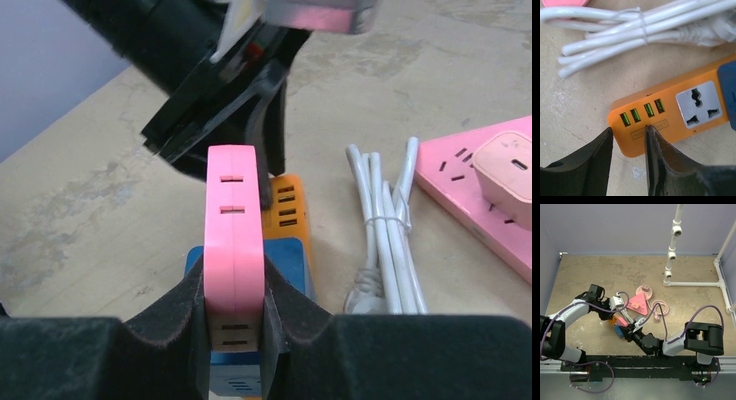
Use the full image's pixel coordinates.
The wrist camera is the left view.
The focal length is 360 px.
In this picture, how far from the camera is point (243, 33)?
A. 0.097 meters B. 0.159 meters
B.

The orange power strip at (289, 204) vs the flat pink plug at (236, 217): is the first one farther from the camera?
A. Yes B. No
A.

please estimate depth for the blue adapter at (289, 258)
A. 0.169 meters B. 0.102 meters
A.

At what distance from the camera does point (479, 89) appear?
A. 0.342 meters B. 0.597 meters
A.

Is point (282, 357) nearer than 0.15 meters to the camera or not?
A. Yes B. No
A.

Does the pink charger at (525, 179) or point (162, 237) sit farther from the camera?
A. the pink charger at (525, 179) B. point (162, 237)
B.

